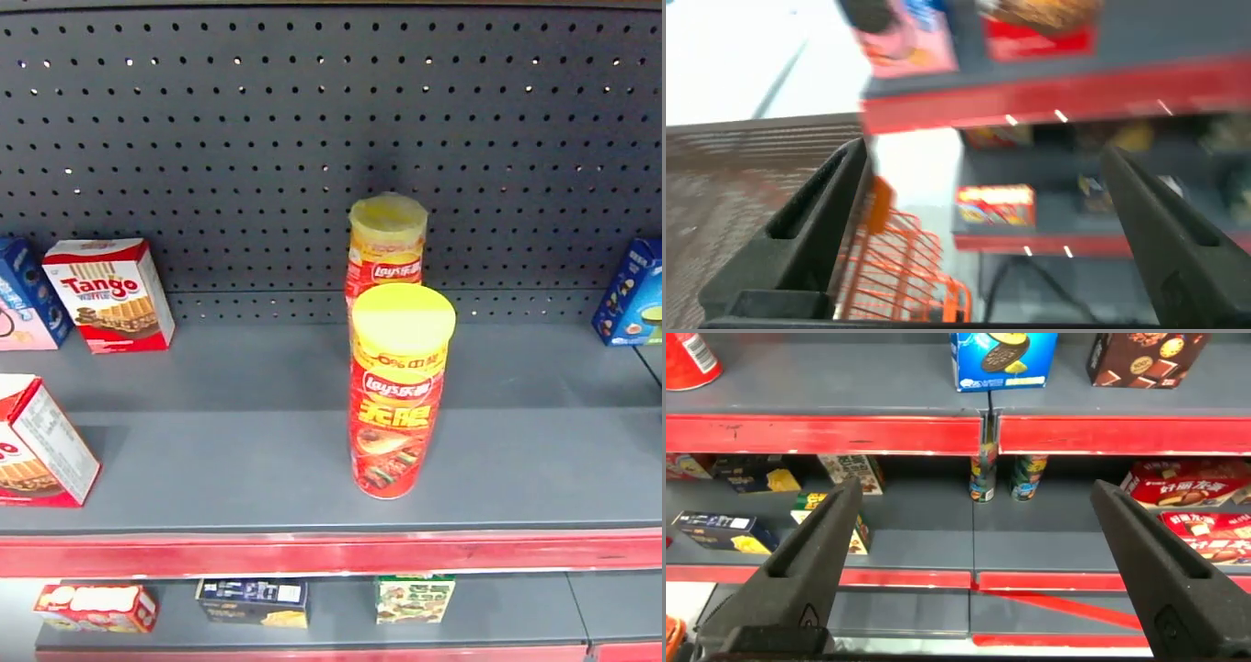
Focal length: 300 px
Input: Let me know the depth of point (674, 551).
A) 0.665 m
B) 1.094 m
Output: A
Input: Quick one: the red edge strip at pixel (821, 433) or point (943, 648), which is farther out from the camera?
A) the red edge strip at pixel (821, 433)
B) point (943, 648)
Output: B
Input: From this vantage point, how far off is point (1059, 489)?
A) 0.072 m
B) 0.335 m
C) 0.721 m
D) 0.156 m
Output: C
